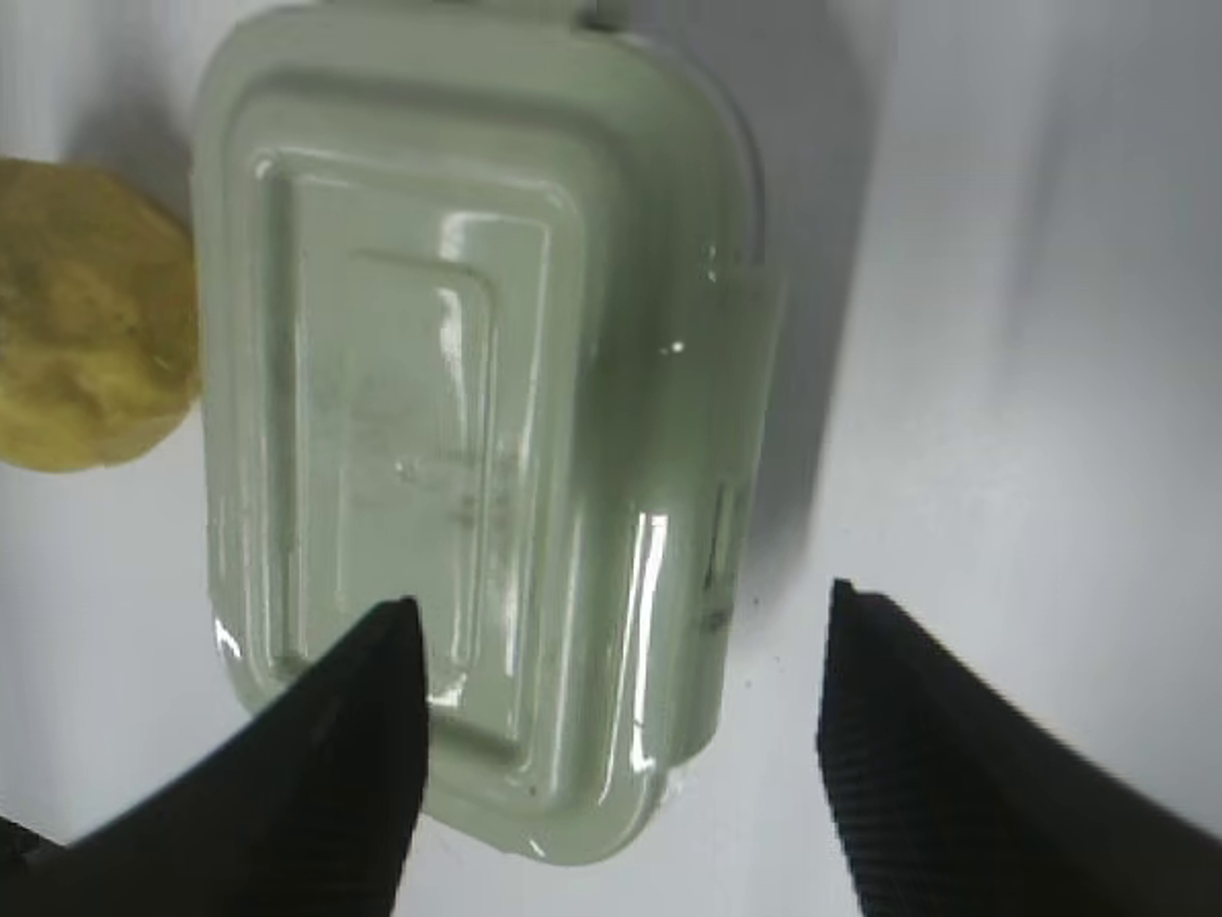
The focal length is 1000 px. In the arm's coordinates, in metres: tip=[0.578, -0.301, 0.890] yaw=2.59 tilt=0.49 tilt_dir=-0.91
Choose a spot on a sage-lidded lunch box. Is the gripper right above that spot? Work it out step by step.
Sage-lidded lunch box: pixel (491, 296)
Spot straight below the gripper: (753, 542)
Offset right in the picture ≈ -0.039 m
Offset up in the picture ≈ 0.040 m
Picture right, in the arm's axes = (cos(yaw), sin(yaw)) = (cos(2.59), sin(2.59)) = (-0.852, 0.524)
Picture up, in the arm's axes = (-sin(yaw), cos(yaw)) = (-0.524, -0.852)
Move = offset right × picture right + offset up × picture up = -0.039 × (-0.852, 0.524) + 0.040 × (-0.524, -0.852) = (0.012, -0.055) m
Goal = tip + move = (0.578, -0.301) + (0.012, -0.055) = (0.590, -0.356) m
Length of the move = √(0.012² + (-0.055)²) = 0.056 m
Lined up (within 0.02 m)? 0.056 ≥ 0.02, so no
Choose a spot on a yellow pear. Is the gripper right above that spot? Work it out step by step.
Yellow pear: pixel (85, 275)
Spot straight below the gripper: (753, 542)
Offset right in the picture ≈ -0.155 m
Offset up in the picture ≈ 0.038 m
Picture right, in the arm's axes = (cos(yaw), sin(yaw)) = (cos(2.59), sin(2.59)) = (-0.852, 0.524)
Picture up, in the arm's axes = (-sin(yaw), cos(yaw)) = (-0.524, -0.852)
Move = offset right × picture right + offset up × picture up = -0.155 × (-0.852, 0.524) + 0.038 × (-0.524, -0.852) = (0.112, -0.114) m
Goal = tip + move = (0.578, -0.301) + (0.112, -0.114) = (0.690, -0.415) m
Length of the move = √(0.112² + (-0.114)²) = 0.160 m
Lined up (within 0.02 m)? 0.160 ≥ 0.02, so no
